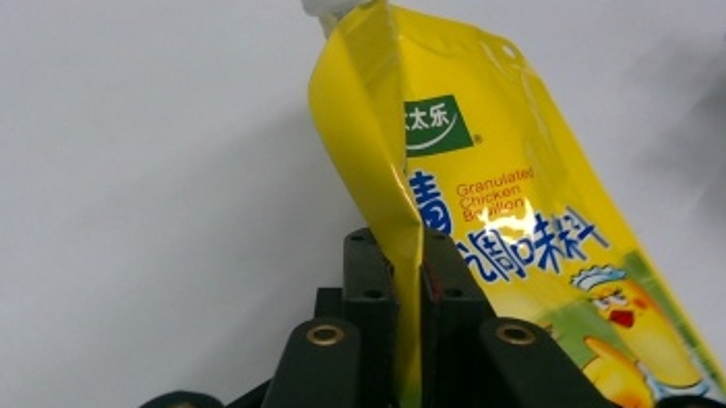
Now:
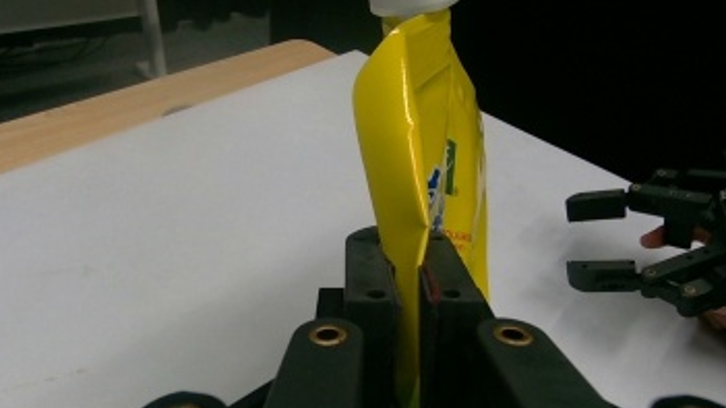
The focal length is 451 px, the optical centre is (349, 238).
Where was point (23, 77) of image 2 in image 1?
out of view
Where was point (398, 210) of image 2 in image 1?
moved
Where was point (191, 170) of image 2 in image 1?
out of view
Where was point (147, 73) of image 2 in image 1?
out of view
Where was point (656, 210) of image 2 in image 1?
moved
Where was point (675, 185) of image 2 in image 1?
moved
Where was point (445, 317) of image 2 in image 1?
on the gripper
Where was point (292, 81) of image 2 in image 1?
out of view
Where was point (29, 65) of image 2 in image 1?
out of view
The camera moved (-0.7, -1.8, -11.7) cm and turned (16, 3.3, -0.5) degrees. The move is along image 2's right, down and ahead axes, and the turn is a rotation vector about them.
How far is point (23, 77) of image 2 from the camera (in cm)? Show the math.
In image 1: out of view, so can't triangulate
Depth ≈ 149.4 cm
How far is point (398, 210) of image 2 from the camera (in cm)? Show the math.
In image 1: it moved, so can't triangulate
Depth ≈ 9.4 cm
